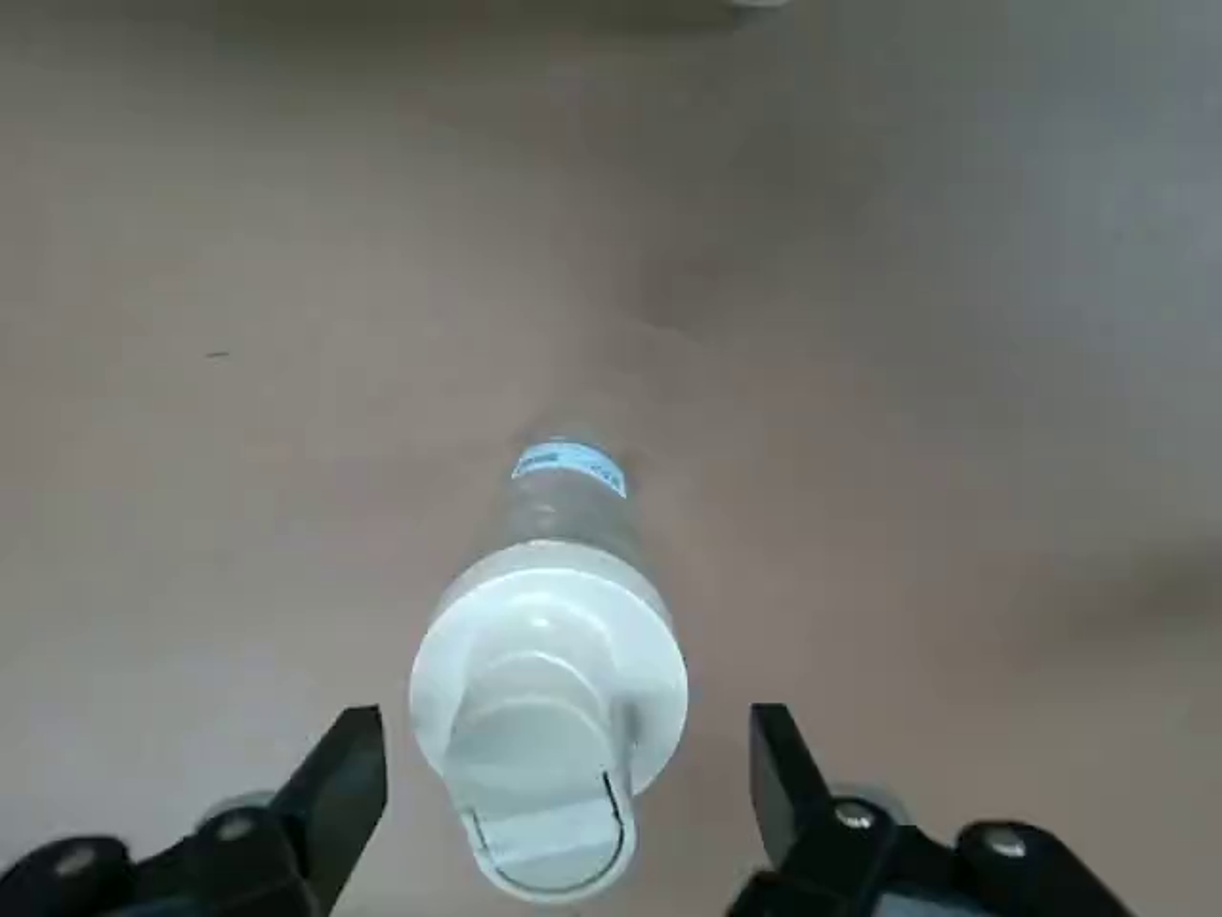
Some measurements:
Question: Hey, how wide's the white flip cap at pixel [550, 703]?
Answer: About 5.7 centimetres across.

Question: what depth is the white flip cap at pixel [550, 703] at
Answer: 11.9 centimetres from the camera.

